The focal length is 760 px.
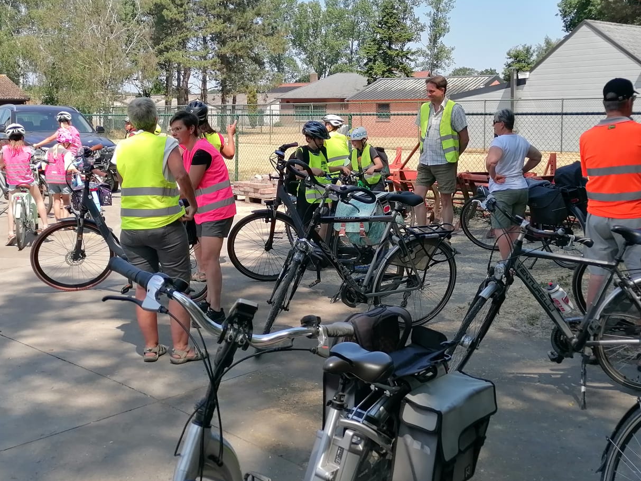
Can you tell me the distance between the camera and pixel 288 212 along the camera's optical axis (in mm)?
6406

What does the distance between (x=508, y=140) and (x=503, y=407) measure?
334 cm

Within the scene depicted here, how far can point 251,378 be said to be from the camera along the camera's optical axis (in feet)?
17.0

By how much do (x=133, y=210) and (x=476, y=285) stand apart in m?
3.75

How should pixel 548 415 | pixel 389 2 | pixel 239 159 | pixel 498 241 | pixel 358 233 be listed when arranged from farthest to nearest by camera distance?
pixel 389 2 → pixel 239 159 → pixel 358 233 → pixel 498 241 → pixel 548 415

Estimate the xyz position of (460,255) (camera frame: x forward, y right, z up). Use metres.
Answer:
(9.28, 1.72, -0.18)

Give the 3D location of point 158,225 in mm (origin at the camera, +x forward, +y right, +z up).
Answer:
(5306, -1113, 107)

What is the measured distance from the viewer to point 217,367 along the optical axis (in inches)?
88.1

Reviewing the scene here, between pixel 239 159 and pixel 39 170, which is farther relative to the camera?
pixel 239 159

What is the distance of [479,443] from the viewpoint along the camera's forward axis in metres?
2.81

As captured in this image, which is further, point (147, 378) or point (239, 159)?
point (239, 159)

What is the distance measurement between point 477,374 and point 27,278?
510 centimetres

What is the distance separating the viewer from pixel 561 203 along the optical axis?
763 centimetres

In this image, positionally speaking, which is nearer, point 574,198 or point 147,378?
point 147,378

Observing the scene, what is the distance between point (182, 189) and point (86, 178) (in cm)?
300

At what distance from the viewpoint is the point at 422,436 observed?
2.56 meters

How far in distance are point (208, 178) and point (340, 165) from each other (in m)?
2.64

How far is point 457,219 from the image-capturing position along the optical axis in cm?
1113

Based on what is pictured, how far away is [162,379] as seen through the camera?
16.8 feet

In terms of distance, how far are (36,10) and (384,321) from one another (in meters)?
52.1

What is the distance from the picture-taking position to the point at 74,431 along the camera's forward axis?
4341 mm

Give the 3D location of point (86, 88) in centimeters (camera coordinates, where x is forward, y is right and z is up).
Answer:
(4136, -1257, 824)

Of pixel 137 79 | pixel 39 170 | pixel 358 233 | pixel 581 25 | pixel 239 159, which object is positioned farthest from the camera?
pixel 137 79
